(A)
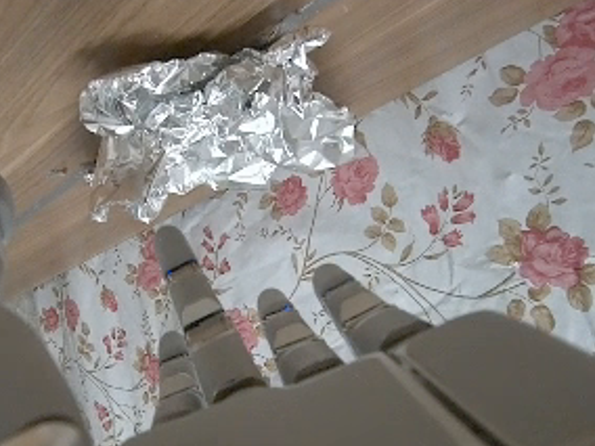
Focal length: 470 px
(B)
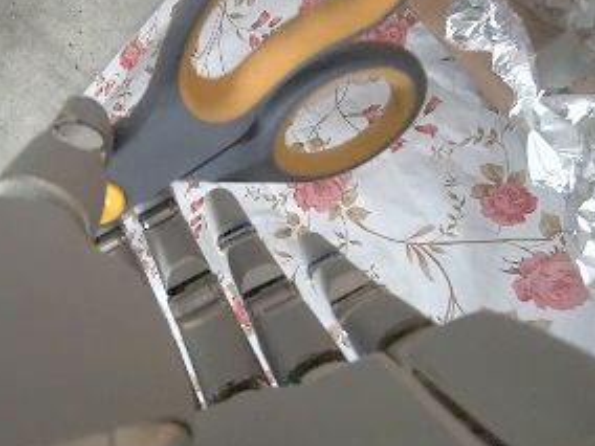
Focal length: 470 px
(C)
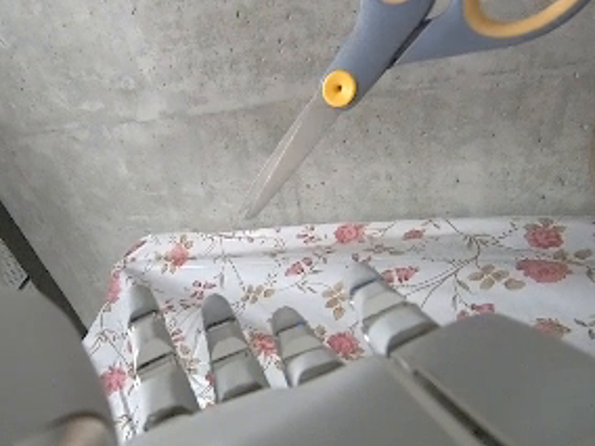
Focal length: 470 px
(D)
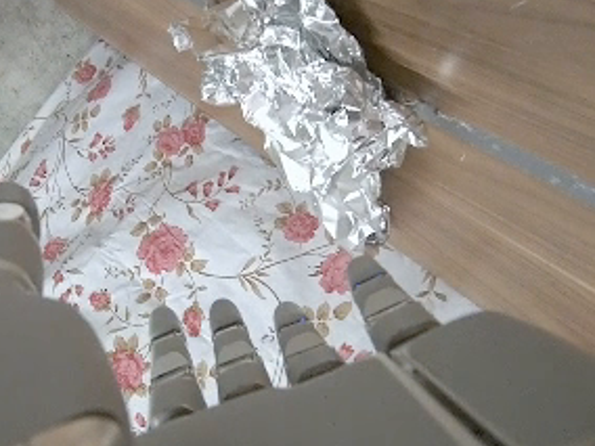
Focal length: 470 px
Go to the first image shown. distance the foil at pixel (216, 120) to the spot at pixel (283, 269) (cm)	34.6
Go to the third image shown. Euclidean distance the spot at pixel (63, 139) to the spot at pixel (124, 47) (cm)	34.9
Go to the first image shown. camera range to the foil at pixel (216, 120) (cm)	34.4
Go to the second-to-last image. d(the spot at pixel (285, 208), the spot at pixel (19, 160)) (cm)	80.8
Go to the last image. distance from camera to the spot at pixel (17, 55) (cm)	94.0
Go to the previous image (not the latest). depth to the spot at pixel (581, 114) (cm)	93.6
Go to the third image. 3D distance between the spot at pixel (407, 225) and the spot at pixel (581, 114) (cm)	30.3
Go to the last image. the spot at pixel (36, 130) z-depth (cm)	92.4
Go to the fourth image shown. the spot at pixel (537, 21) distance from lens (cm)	26.6
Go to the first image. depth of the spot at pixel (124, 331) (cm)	79.3
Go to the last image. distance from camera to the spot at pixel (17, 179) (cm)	85.0
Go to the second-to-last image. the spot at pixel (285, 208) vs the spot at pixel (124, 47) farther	spot at pixel (285, 208)
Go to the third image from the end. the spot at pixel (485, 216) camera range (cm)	59.3
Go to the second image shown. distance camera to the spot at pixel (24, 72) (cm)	92.9
